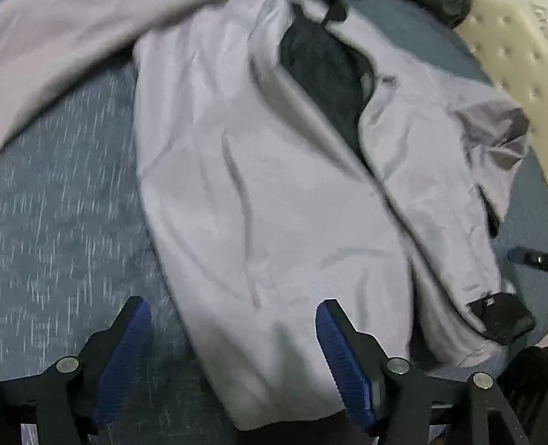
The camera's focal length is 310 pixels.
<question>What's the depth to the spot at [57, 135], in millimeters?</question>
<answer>approximately 184 mm</answer>
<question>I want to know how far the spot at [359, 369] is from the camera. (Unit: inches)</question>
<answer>approximately 3.0 in</answer>
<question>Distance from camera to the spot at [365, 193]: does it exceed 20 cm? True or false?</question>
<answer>true</answer>
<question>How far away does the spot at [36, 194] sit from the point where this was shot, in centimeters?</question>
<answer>approximately 16.2 cm</answer>
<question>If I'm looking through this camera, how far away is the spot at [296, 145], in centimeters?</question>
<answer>approximately 26.2 cm</answer>
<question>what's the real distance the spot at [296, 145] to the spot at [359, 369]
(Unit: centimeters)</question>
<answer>approximately 21.2 cm</answer>
